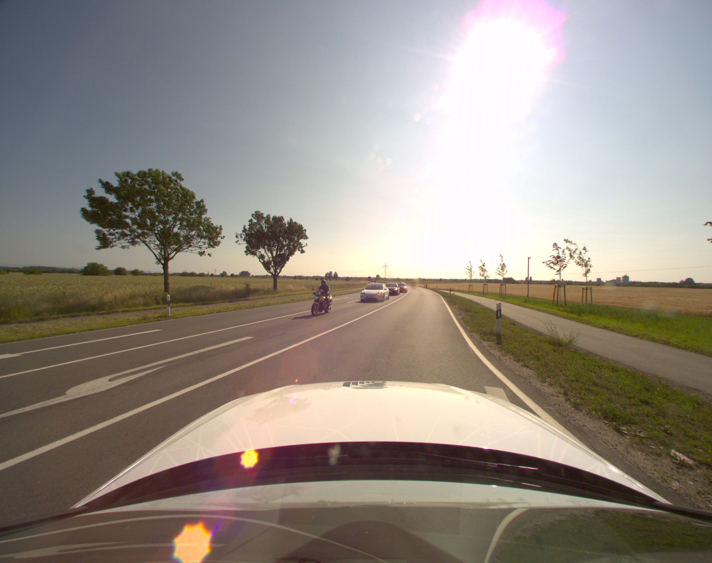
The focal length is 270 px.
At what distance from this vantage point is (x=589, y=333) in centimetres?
941

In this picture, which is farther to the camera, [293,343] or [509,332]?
[509,332]

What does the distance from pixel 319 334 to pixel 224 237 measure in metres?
19.2

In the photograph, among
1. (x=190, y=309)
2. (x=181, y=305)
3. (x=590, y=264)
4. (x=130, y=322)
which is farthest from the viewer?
(x=590, y=264)

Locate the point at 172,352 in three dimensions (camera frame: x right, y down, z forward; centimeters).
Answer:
(-401, 152, 568)

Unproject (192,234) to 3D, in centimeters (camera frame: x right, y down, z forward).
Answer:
(-1197, -320, 1893)

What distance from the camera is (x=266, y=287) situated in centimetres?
3706

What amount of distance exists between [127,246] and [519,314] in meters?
27.8

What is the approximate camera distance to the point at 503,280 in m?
35.0

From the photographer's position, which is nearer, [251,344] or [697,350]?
[251,344]

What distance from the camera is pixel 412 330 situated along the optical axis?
8457mm

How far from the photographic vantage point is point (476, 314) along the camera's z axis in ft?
42.8

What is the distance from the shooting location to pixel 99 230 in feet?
56.6

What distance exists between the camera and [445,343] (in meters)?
6.61

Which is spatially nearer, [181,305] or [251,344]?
[251,344]

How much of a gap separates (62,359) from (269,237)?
78.7ft

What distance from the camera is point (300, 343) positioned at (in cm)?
668

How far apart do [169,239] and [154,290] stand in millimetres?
6604

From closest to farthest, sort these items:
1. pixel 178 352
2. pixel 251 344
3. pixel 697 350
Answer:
1. pixel 178 352
2. pixel 251 344
3. pixel 697 350

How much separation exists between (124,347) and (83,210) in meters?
15.9

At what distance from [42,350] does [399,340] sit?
8186 mm

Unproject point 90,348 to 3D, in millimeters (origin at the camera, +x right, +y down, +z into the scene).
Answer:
(-6205, 1543, 6117)

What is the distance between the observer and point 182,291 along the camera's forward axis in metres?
25.0
